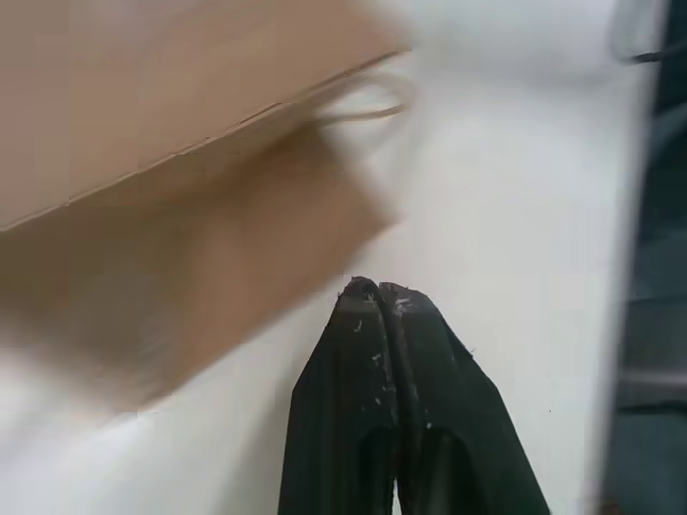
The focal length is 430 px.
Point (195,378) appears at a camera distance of 15.2 cm.
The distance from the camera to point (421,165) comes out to 22.5 cm.
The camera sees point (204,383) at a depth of 15.1 cm.
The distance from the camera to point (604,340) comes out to 19.1 cm.
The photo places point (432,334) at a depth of 7.0 cm.
